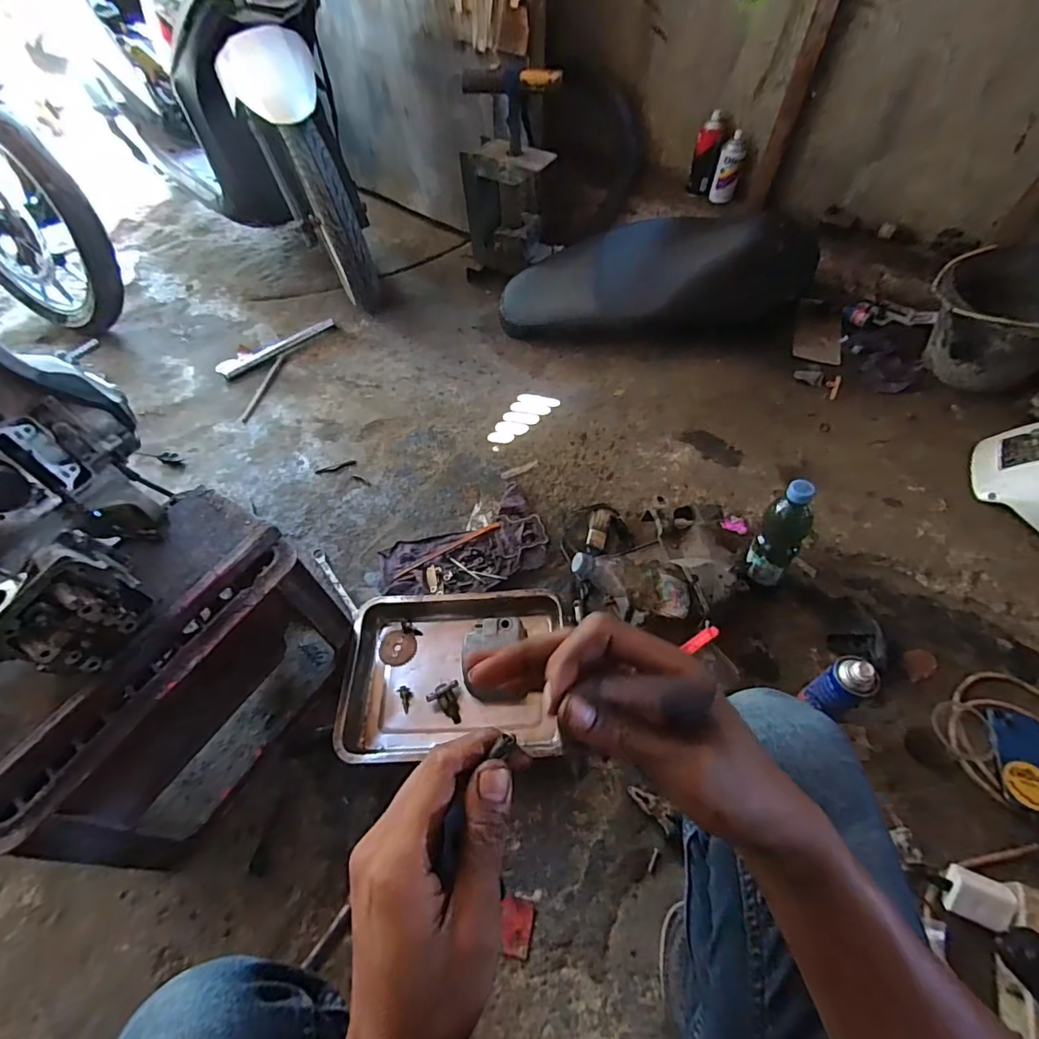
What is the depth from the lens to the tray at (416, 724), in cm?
81.4
